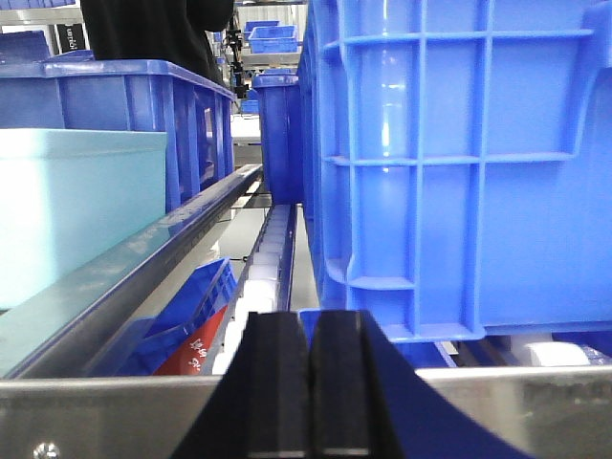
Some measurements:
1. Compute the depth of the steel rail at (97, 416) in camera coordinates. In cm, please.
18.1
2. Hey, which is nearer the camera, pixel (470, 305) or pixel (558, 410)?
pixel (558, 410)
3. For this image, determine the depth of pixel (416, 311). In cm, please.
23.7
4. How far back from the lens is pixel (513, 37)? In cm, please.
20.5
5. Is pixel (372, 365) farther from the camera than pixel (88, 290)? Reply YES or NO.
NO
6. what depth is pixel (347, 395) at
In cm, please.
8.0
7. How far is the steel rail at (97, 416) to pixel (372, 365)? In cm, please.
14.1
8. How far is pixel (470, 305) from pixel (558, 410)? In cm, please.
5.9
